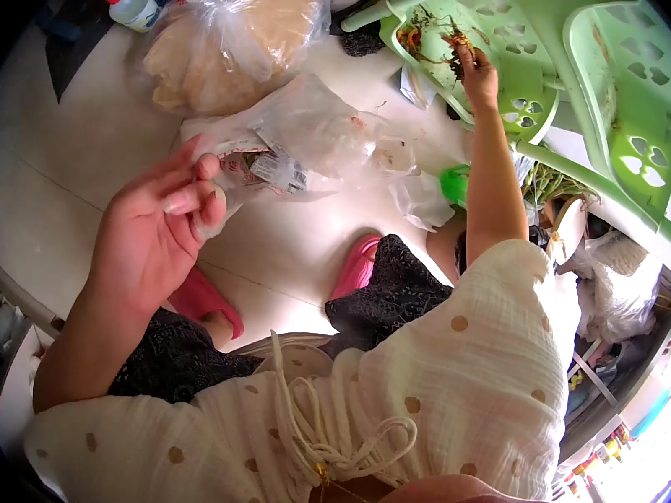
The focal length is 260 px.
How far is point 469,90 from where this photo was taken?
0.980 ft

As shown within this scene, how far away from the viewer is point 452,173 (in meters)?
0.514

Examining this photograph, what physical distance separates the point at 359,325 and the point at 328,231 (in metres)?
0.313

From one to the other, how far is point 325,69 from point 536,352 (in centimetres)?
51.0

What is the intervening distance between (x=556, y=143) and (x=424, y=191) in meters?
0.358

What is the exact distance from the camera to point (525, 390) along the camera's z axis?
0.402ft

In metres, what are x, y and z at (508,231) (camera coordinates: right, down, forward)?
(0.213, -0.027, 0.265)

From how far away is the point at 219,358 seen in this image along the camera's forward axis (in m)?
0.302

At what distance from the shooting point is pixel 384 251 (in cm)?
35.4

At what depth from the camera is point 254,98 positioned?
0.341 metres

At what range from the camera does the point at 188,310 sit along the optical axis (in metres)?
0.487

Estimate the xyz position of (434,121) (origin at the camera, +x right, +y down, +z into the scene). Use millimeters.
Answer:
(209, -281, 472)

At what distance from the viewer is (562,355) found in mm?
325

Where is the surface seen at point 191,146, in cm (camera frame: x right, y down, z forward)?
(-10.9, -7.9, 16.0)

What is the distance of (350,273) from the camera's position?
0.619 meters

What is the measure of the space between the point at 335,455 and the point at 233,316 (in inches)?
19.64
